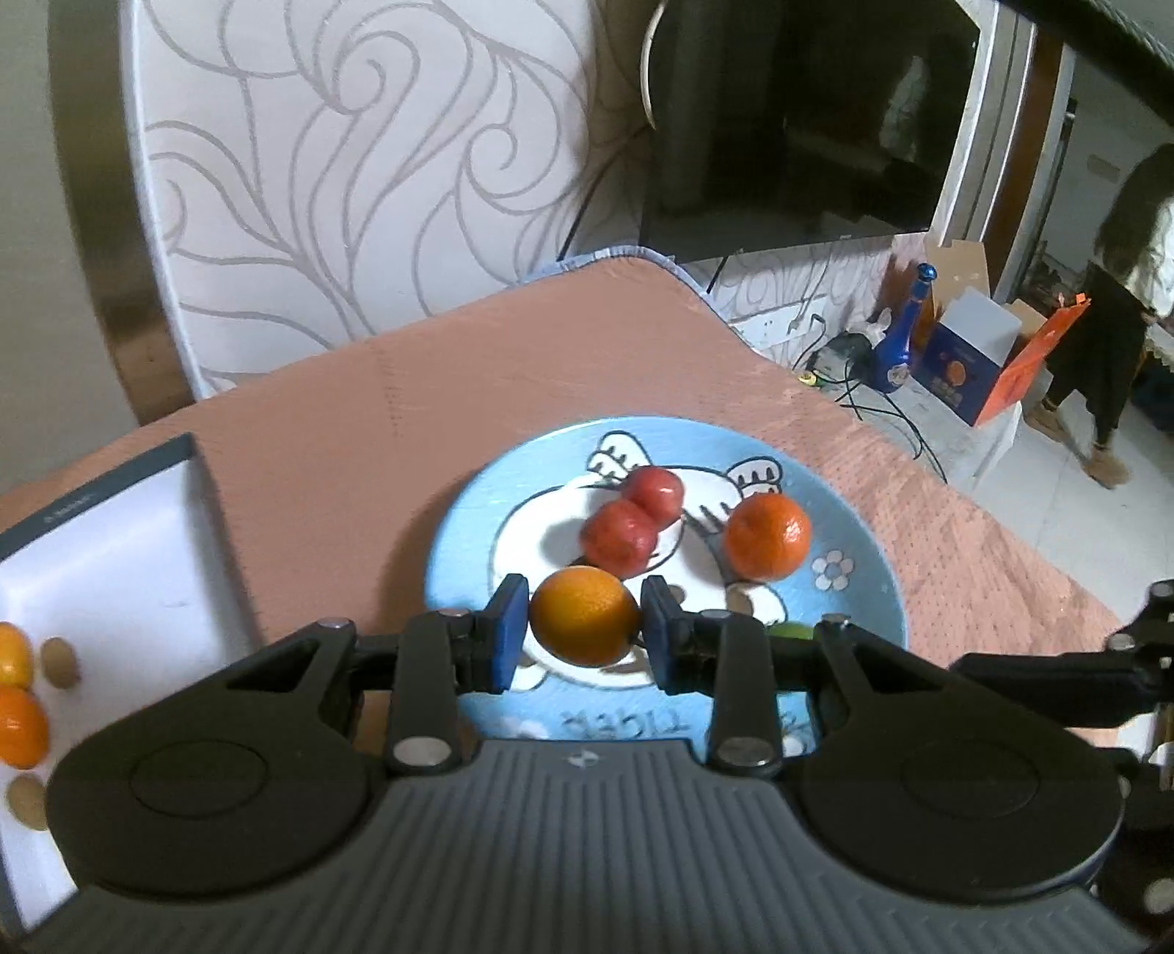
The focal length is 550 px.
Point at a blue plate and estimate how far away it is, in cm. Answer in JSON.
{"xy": [519, 514], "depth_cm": 25.5}
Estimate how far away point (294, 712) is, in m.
0.063
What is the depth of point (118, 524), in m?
0.217
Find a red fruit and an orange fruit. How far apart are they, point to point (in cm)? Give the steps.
Red fruit: at (617, 538), depth ≈ 22.9 cm
Orange fruit: at (585, 614), depth ≈ 14.3 cm
Difference across the image ≈ 1.6 cm
Depth difference = 22.9 − 14.3 = 8.6 cm
Straight-line distance = √(difference across the image² + depth difference²) = √(1.6² + 8.6²) = 8.7 cm
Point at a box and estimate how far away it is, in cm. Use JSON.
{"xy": [976, 385], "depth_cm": 102.6}
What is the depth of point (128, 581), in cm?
20.5
